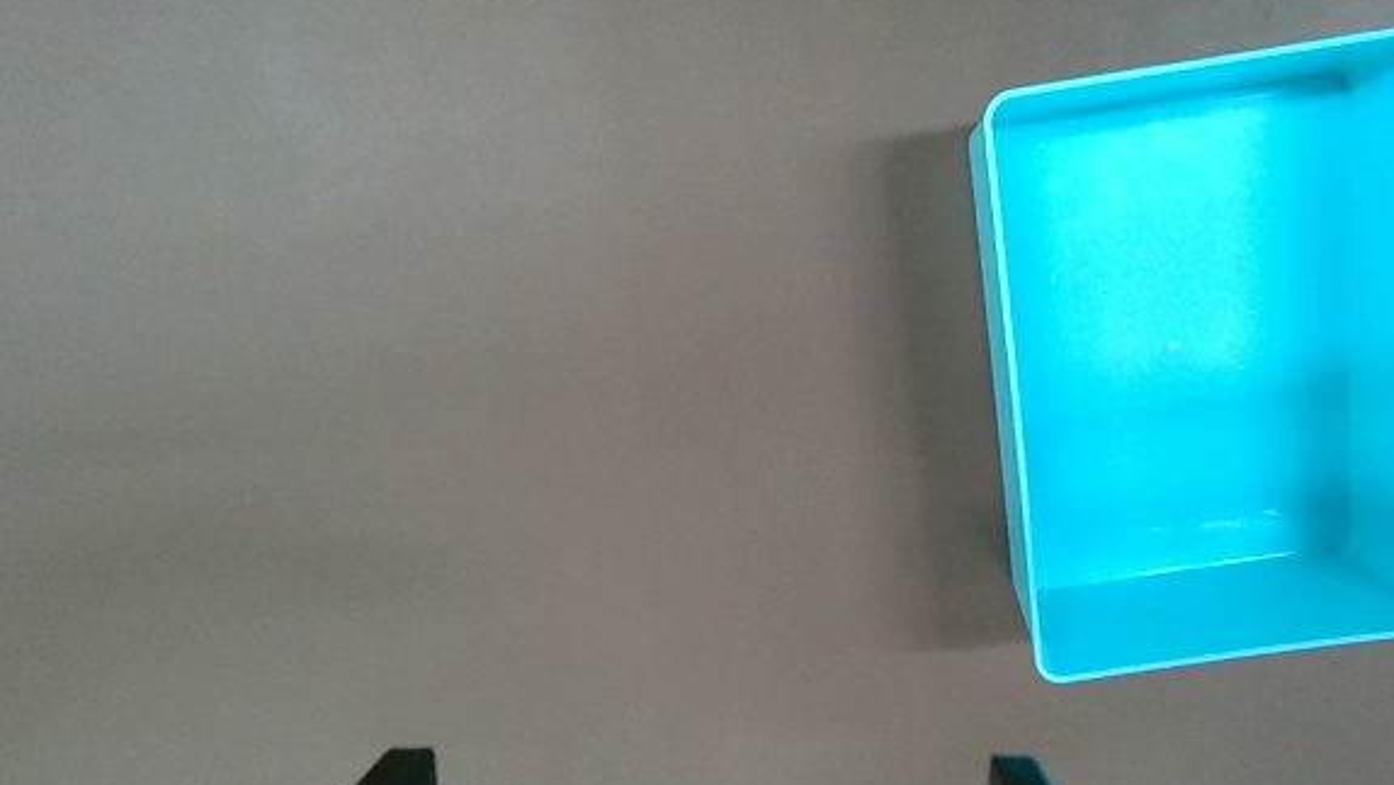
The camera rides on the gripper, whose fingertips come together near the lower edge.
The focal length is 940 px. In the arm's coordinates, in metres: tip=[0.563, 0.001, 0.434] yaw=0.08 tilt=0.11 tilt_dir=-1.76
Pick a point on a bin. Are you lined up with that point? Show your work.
Bin: at (1011, 380)
Where the gripper would land: (778, 376)
Gap right in the image ≈ 0.125 m
Gap up in the image ≈ 0.010 m
Image right, in the arm's axes = (cos(yaw), sin(yaw)) = (cos(0.08), sin(0.08)) = (0.997, 0.080)
Image up, in the arm's axes = (-sin(yaw), cos(yaw)) = (-0.080, 0.997)
Move = gap right × image right + gap up × image up = 0.125 × (0.997, 0.080) + 0.010 × (-0.080, 0.997) = (0.124, 0.020) m
Goal = tip + move = (0.563, 0.001) + (0.124, 0.020) = (0.687, 0.021) m
Distance to move = √(0.124² + 0.020²) = 0.126 m
Lined up (within 0.02 m)? 0.126 ≥ 0.02, so no
